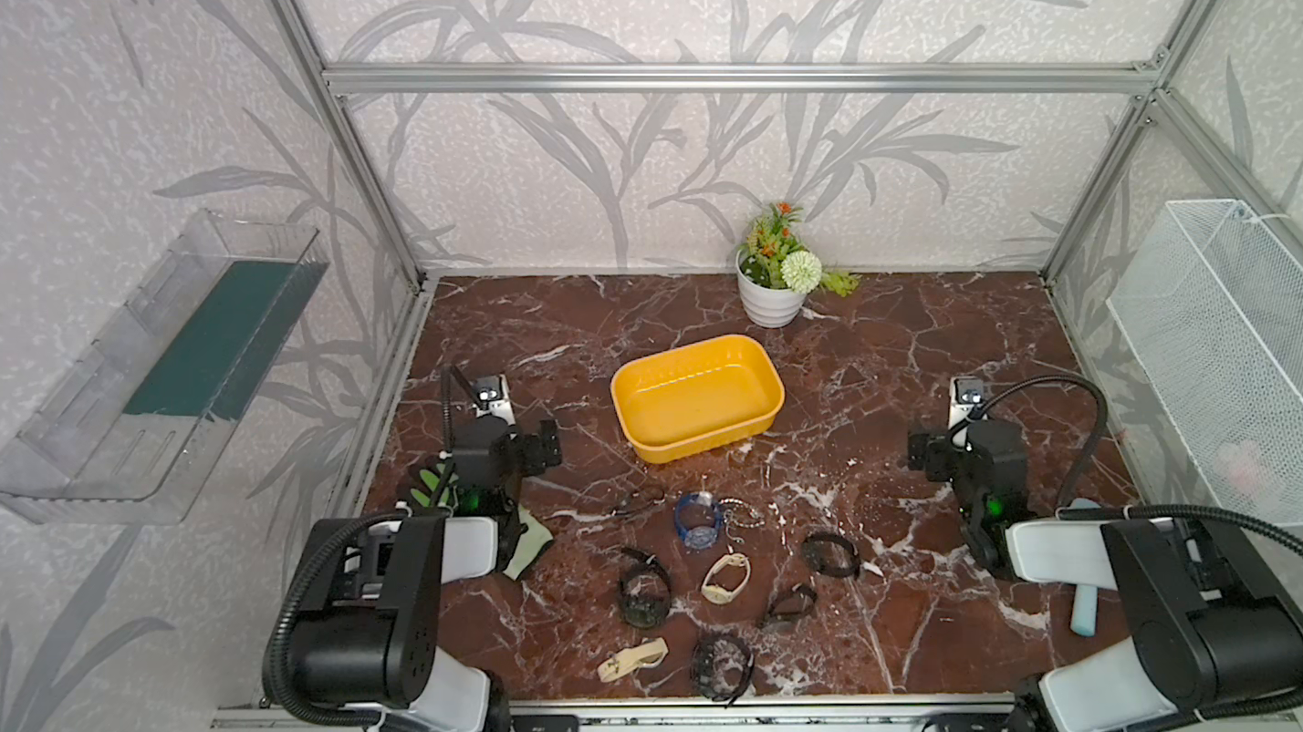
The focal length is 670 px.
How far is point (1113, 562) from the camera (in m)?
0.511
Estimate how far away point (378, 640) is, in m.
0.448
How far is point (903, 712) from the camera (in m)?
0.799
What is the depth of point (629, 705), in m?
0.796
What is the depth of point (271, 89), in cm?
87.8
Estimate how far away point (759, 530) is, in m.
0.922
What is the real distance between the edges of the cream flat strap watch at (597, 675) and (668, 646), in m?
0.088
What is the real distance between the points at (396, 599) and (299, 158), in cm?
73.8
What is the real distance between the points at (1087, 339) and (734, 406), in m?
0.652
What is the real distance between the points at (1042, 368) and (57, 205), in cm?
124.3
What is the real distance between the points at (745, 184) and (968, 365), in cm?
47.5
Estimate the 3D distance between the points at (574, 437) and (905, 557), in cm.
50.4
